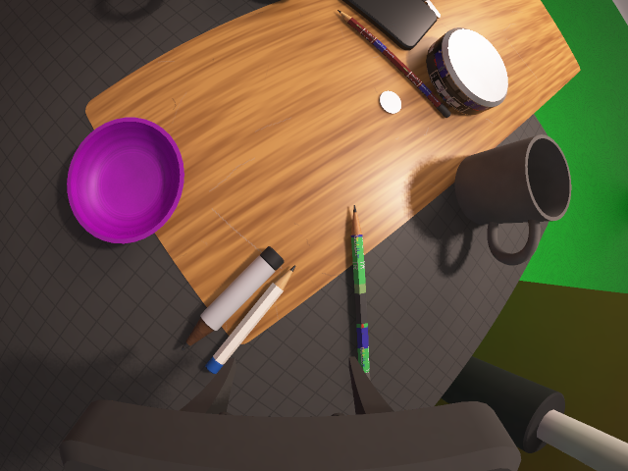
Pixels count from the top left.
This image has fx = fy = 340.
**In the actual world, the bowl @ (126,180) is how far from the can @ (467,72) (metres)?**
About 0.293 m

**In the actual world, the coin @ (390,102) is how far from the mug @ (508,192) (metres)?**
About 0.124 m

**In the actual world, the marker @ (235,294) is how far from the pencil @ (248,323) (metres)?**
About 0.024 m

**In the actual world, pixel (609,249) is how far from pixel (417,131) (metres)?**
About 2.371 m

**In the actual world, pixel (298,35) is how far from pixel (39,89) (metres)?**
About 0.223 m

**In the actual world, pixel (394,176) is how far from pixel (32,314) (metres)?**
About 0.315 m

